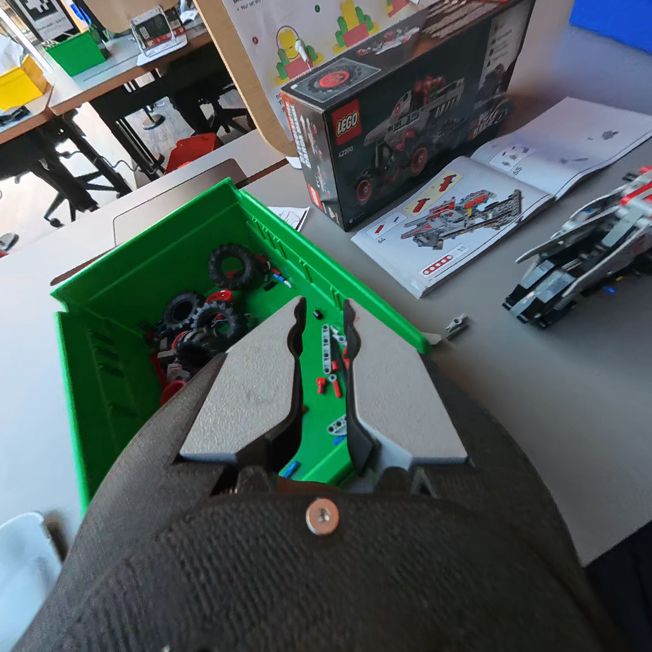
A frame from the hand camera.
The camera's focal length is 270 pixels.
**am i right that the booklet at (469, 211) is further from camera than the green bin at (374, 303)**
yes

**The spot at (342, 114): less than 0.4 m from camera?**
yes

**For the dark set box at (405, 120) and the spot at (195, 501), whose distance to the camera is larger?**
the dark set box at (405, 120)

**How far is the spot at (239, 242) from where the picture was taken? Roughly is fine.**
35 cm

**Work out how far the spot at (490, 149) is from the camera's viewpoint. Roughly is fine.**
36 cm

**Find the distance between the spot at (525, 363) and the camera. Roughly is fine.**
24 cm

